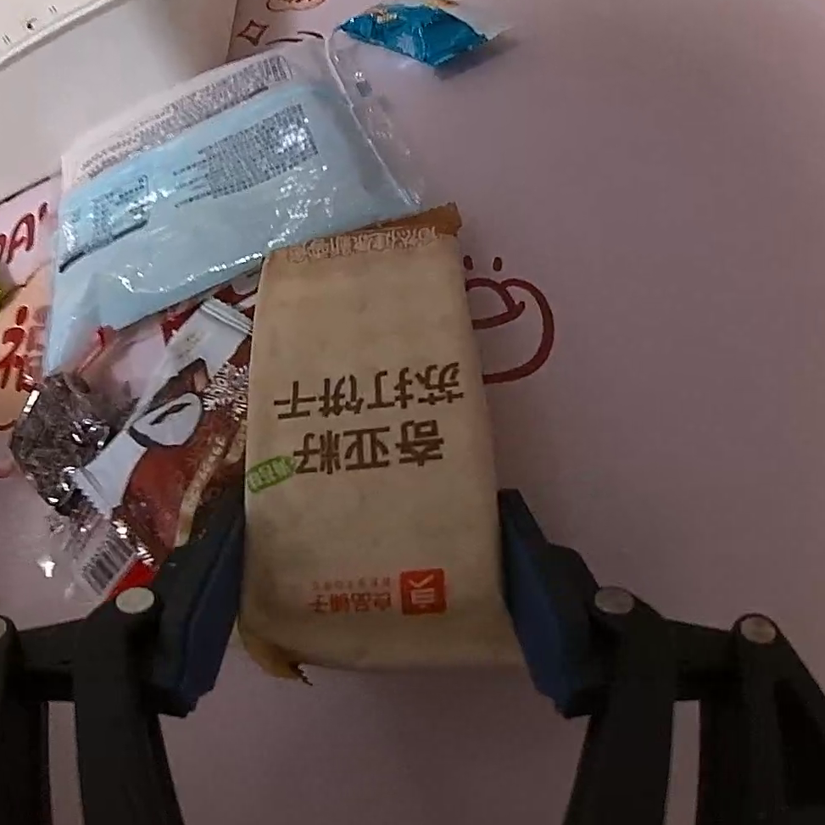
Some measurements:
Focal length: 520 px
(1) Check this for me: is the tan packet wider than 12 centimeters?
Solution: No
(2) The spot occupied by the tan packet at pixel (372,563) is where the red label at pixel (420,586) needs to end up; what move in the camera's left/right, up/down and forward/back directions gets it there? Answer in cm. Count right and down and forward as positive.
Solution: [-1, 0, 0]
